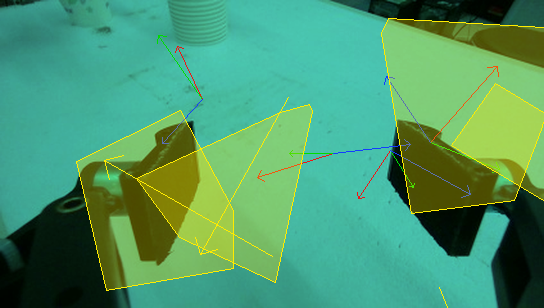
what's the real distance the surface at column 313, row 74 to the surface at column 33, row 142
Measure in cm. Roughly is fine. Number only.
27
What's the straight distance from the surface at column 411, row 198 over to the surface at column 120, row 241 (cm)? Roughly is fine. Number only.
16
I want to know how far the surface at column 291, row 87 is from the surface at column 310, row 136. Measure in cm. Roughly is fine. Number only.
8
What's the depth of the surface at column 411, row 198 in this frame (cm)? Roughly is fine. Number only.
10
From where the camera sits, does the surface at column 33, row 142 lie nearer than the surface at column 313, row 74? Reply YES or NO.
YES
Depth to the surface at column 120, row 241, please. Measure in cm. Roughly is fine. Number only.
17
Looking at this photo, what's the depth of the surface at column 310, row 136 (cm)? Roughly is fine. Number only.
24
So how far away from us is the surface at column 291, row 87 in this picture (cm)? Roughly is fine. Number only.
30
